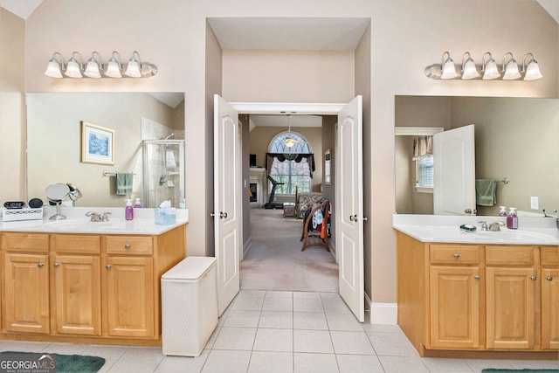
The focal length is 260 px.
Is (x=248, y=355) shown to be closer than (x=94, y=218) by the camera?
Yes

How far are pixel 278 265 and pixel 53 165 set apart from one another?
9.64 ft

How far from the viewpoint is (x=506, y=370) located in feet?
5.74

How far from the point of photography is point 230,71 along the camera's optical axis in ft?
9.61

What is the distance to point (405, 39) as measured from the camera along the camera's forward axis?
2379mm

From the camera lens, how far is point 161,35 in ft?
7.99

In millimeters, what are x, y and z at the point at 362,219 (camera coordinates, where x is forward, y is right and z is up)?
(2299, 740, -297)

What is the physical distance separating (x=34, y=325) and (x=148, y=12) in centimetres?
283

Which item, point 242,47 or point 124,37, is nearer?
point 124,37

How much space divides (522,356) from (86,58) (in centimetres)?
440

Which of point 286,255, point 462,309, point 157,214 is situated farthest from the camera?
point 286,255

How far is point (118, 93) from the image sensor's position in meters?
2.46

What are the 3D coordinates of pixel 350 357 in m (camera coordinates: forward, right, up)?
(1.87, 0.52, -1.25)

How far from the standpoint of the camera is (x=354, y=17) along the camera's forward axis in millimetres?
2383

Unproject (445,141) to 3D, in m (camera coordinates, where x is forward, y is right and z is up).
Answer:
(2.36, 1.53, 0.42)

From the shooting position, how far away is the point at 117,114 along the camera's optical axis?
248 cm

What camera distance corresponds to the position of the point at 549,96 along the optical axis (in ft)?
7.66

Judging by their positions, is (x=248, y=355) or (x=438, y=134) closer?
(x=248, y=355)

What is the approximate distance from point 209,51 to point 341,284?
9.13 feet

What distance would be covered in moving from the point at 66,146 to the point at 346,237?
9.51ft

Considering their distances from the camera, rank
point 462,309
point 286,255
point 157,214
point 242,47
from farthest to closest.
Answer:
point 286,255, point 242,47, point 157,214, point 462,309

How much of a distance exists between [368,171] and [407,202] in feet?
1.48

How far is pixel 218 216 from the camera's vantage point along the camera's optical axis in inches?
94.3
